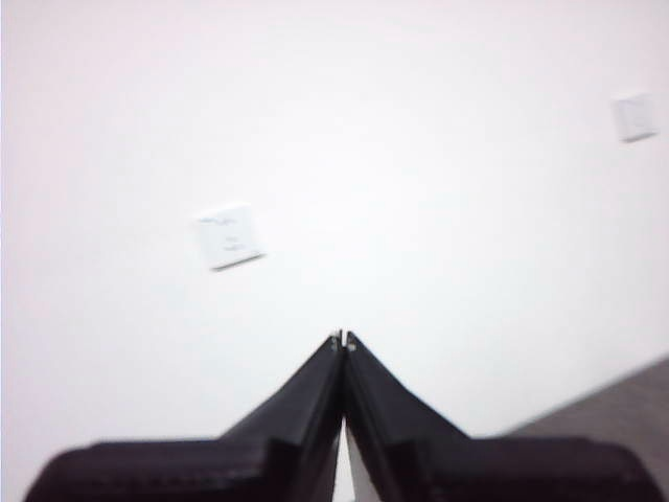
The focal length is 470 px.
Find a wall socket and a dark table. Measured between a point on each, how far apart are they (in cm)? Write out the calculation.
Wall socket: pixel (228, 235), depth ≈ 78.1 cm
Dark table: pixel (617, 402), depth ≈ 90.0 cm
Offset across the image ≈ 77.1 cm
Depth offset = 90.0 - 78.1 = 11.9 cm
Total distance = sqrt(offset across the image^2 + depth offset^2) = sqrt(77.1^2 + 11.9^2) = 78.0 cm
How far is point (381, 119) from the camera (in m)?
0.83
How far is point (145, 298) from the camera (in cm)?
75.8
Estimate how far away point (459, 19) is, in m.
0.86
